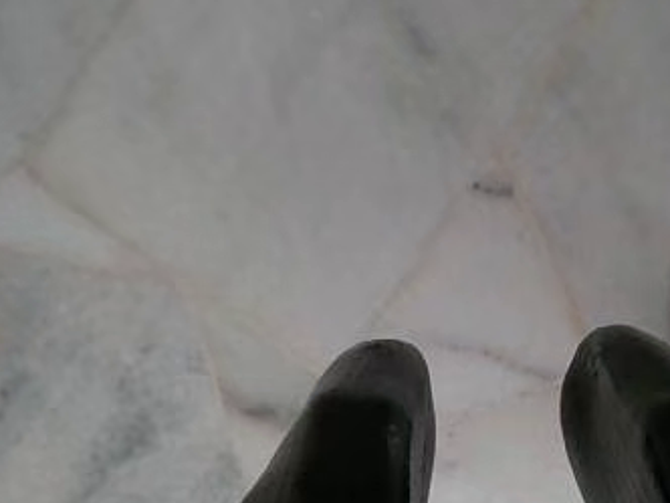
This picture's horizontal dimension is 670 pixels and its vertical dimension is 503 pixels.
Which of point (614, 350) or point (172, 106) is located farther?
point (172, 106)

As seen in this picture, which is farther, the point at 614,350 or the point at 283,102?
the point at 283,102

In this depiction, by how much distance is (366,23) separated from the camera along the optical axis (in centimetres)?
68.5

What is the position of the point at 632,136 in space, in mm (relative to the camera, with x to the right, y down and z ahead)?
(233, -91, 626)

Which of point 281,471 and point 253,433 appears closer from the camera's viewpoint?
point 281,471

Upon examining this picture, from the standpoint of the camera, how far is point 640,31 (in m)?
0.625

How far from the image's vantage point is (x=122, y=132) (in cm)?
74.4

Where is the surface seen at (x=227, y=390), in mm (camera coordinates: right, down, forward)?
(-91, 120, 715)

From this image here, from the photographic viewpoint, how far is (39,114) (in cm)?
77.0

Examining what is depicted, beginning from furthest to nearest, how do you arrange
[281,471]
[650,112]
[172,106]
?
[172,106], [650,112], [281,471]

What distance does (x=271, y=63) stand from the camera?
27.85 inches

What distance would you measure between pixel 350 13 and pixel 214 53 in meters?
0.121

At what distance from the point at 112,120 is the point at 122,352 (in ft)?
0.662

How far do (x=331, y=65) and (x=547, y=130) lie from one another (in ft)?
0.609

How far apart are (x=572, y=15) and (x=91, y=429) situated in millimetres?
539

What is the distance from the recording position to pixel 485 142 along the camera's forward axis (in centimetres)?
65.6

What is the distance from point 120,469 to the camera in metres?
0.740

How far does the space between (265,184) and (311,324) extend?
4.85 inches

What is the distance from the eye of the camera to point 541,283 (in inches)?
25.17

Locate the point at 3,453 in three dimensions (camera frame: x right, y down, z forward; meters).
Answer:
(-0.297, 0.184, 0.770)

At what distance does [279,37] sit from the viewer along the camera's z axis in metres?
0.706

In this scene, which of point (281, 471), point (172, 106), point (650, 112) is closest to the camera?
point (281, 471)

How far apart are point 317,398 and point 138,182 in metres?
0.682
